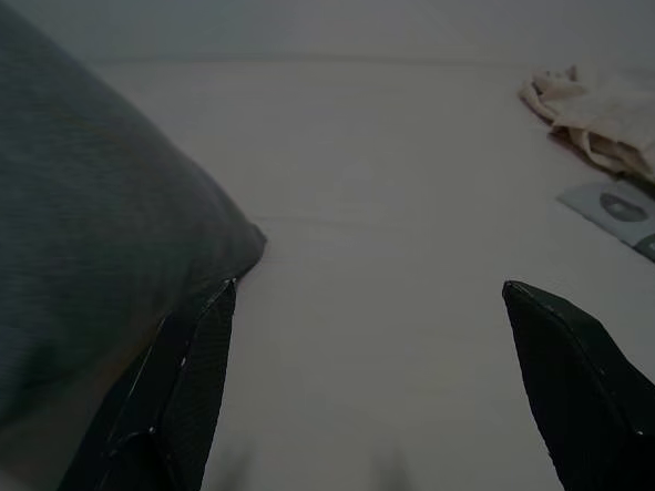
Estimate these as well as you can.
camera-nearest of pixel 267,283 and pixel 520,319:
pixel 520,319
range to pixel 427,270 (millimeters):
352
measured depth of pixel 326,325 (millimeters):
303
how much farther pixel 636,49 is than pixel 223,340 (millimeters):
730
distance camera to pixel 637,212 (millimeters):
434
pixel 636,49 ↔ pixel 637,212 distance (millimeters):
592
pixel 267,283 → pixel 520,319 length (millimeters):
251
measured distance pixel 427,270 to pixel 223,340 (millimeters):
271
